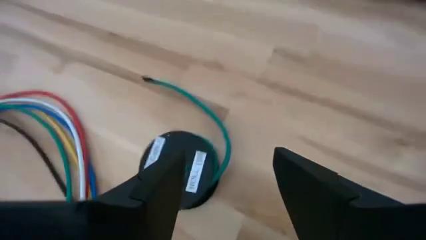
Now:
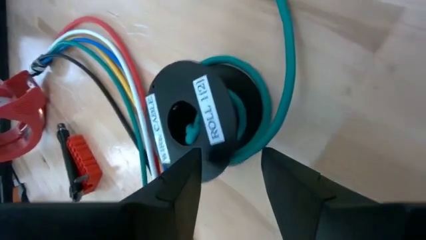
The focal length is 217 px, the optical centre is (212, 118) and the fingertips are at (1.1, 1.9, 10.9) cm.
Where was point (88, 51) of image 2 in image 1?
[33, 116]
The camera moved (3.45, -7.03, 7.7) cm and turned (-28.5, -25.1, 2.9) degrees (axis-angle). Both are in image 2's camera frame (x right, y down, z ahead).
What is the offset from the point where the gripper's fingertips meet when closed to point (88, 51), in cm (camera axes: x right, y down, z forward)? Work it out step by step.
Same point in image 1: (33, 116)
Lens distortion: small
Corrected for the turn = (33, 116) rotated by (28.5, 25.1, -2.9) degrees = (144, 17)
Parallax in x = 144 − 88 = 56 px
Pixels from centre = 144 − 212 = -68 px
Depth = (focal length × move right − pixels from centre × move ahead) / parallax = (217 × 3.45 − (-68) × 7.7) / 56 = (748.65 − (-523.6)) / 56 = 1272.25 / 56 = 22.7 cm
Right of the camera ≈ -13.2 cm
Down from the camera ≈ -7.1 cm
From the fingertips = (right, down, depth) − fingertips = (-13.2, -7.1, 22.7) − (1.1, 1.9, 10.9) = (-14.3, -9.0, 11.8) cm
If I closed now, would that point be between the fingertips? no
